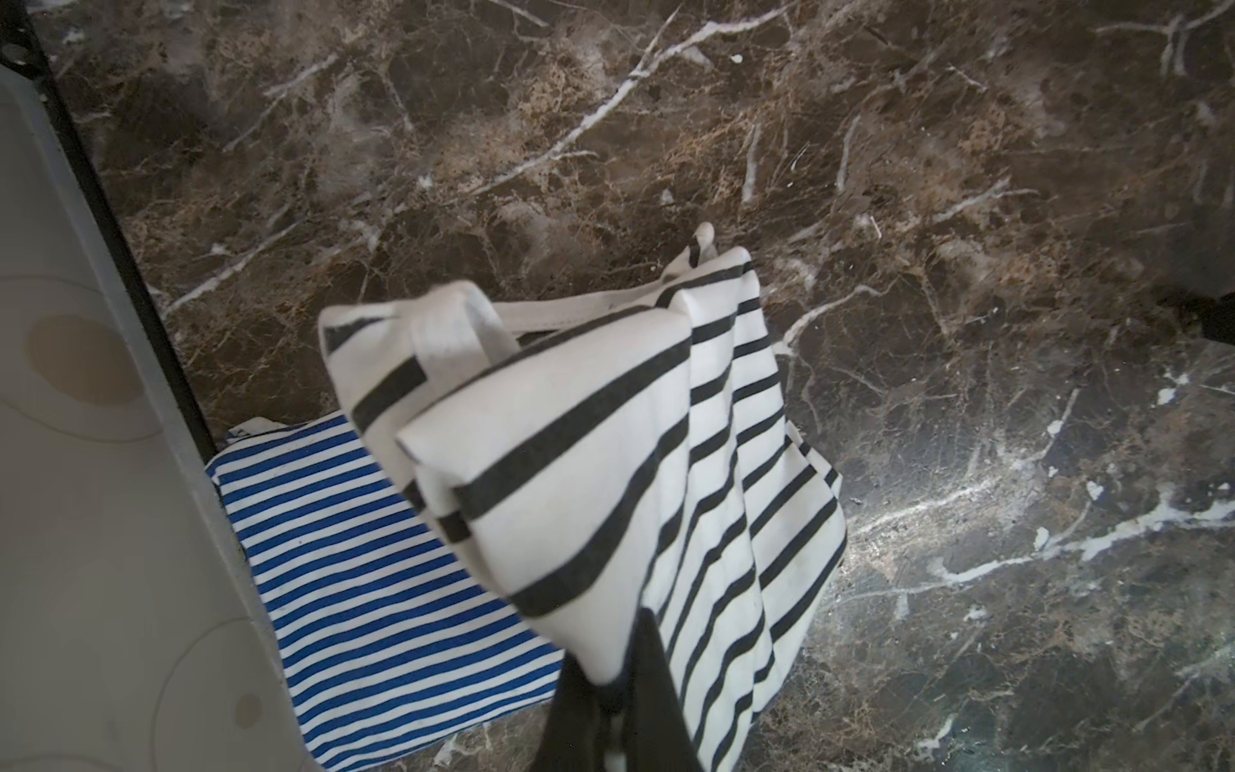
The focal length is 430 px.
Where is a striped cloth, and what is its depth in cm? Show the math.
Position in the image: (409, 655)
Edge pixels: (331, 415), (447, 734)
Size in pixels = √((447 - 331)² + (734 - 415)²) = 339 px
Real size ≈ 16.4 cm
Depth = focal length · real size / size in pixels = 430 · 16.4 / 339 = 20.8 cm
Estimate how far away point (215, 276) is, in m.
0.248
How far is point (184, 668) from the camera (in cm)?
24.4
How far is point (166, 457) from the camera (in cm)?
28.2
